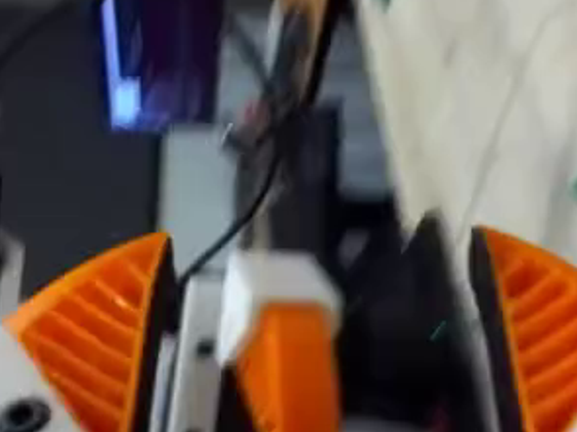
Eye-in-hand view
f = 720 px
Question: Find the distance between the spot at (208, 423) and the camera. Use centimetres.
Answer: ~30.5 centimetres

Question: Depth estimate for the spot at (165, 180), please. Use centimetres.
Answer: ~301.5 centimetres

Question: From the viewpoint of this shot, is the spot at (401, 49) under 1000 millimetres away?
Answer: yes

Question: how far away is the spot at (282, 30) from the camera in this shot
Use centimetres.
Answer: ~220.9 centimetres

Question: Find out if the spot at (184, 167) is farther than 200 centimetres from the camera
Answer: yes

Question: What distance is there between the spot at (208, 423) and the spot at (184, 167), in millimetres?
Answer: ~2789 millimetres

